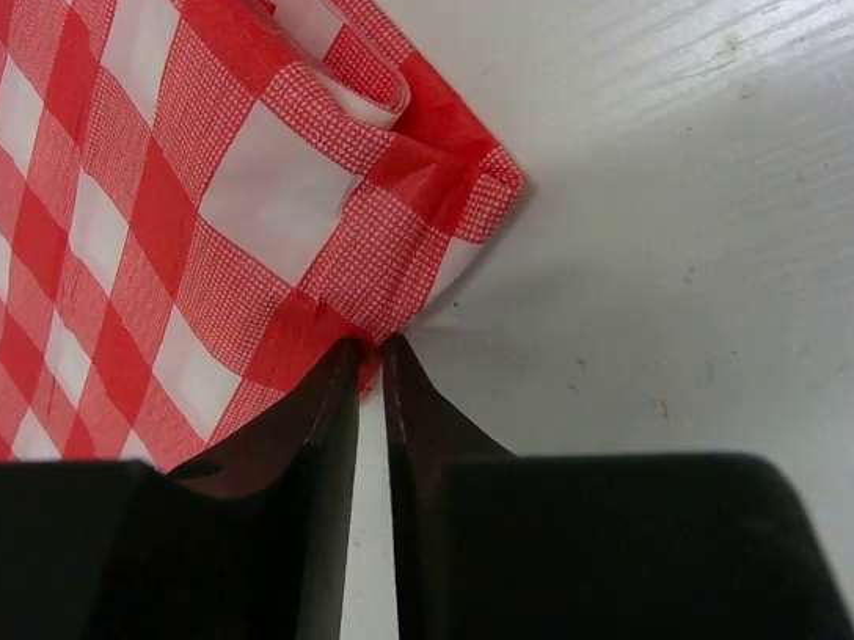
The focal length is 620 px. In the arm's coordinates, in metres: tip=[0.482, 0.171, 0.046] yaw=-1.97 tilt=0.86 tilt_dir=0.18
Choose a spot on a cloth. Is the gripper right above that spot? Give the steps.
Cloth: at (76, 203)
Where the gripper would land: (395, 337)
Offset right in the image ~ -0.111 m
Offset up in the image ~ 0.030 m
Image right, in the arm's axes = (cos(yaw), sin(yaw)) = (cos(-1.97), sin(-1.97)) = (-0.389, -0.921)
Image up, in the arm's axes = (-sin(yaw), cos(yaw)) = (0.921, -0.389)
Move = offset right * image right + offset up * image up = -0.111 * (-0.389, -0.921) + 0.030 * (0.921, -0.389) = (0.071, 0.091) m
Target = tip + move = (0.482, 0.171) + (0.071, 0.091) = (0.553, 0.262) m
Distance to move = sqrt(0.071**2 + 0.091**2) = 0.115 m
Lined up (within 0.02 m)? 0.115 >= 0.02, so no
